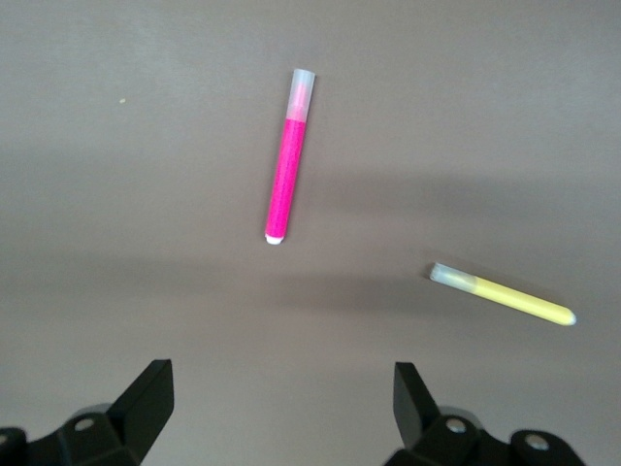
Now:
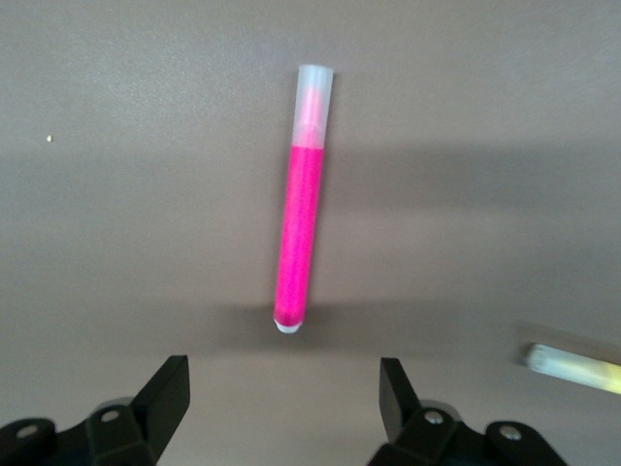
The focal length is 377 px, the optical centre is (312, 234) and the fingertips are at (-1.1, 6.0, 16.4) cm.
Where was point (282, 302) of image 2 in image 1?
[272, 219]
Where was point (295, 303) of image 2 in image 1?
[280, 220]
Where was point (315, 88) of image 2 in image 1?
[303, 85]
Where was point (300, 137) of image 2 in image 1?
[291, 113]
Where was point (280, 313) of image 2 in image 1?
[270, 226]
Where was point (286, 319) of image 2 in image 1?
[274, 232]
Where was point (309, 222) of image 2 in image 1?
[293, 168]
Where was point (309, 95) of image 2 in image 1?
[298, 88]
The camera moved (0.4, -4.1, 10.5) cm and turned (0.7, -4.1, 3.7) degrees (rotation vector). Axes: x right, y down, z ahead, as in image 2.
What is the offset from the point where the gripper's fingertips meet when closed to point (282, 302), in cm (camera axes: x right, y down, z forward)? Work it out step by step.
In image 1: (272, 219)
Lens distortion: small
Without the rotation = (272, 219) rotated by (-0.7, 4.1, -3.7) degrees = (298, 225)
Parallax in y = 225 - 302 = -77 px
Pixels from centre = 225 - 234 = -9 px
Depth = (focal length · move down - pixels from centre · move ahead) / parallax = (377 · (-4.1) - (-9) · 10.5) / (-77) = (-1545.7 - (-94.5)) / (-77) = -1451.2 / (-77) = 18.8 cm
Right of the camera = (x - centre x) · depth / focal length = (282 - 312) · 18.8 / 377 = -1.5 cm
Down from the camera = (y - centre y) · depth / focal length = (302 - 234) · 18.8 / 377 = 3.4 cm
From the fingertips = (right, down, depth) - fingertips = (-1.5, 3.4, 18.8) - (-1.1, 6.0, 16.4) = (-0.4, -2.6, 2.4) cm
Between the fingers? no
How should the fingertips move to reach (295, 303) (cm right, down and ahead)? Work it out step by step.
In image 1: (280, 220)
Lens distortion: small
Without the rotation = (280, 220) rotated by (-0.7, 4.1, -3.7) degrees = (306, 226)
Parallax in y = 226 - 303 = -77 px
Pixels from centre = 226 - 234 = -8 px
Depth = (focal length · move down - pixels from centre · move ahead) / parallax = (377 · (-4.1) - (-8) · 10.5) / (-77) = (-1545.7 - (-84)) / (-77) = -1461.7 / (-77) = 19.0 cm
Right of the camera = (x - centre x) · depth / focal length = (295 - 312) · 19.0 / 377 = -0.9 cm
Down from the camera = (y - centre y) · depth / focal length = (303 - 234) · 19.0 / 377 = 3.5 cm
From the fingertips = (right, down, depth) - fingertips = (-0.9, 3.5, 19.0) - (-1.1, 6.0, 16.4) = (0.2, -2.5, 2.6) cm
Between the fingers? no
